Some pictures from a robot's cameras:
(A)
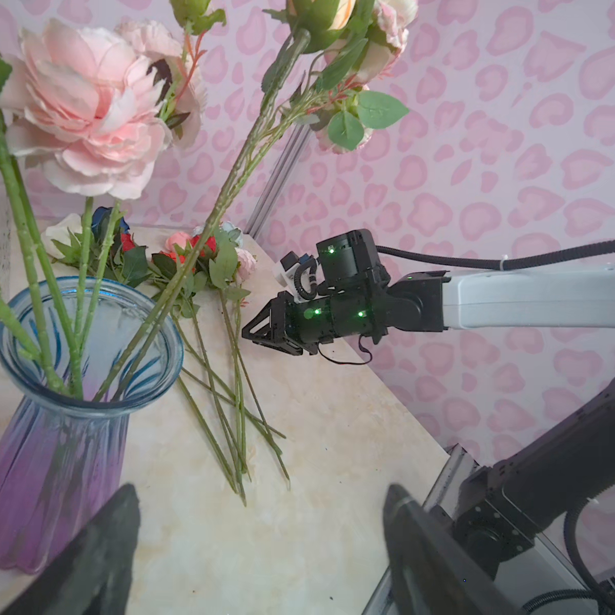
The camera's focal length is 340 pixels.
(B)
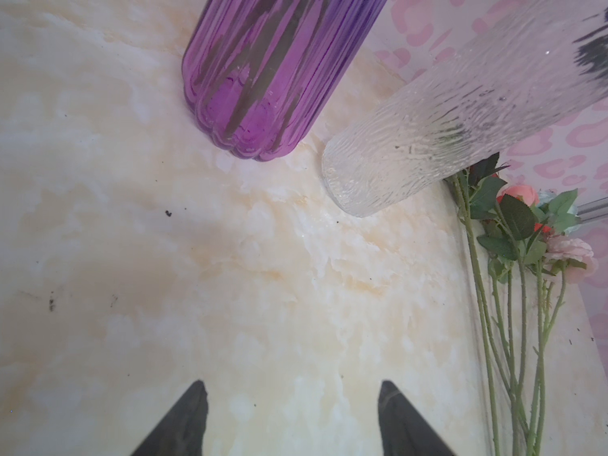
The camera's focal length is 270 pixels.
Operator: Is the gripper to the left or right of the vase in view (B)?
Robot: Left
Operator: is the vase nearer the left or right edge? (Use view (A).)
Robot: Left
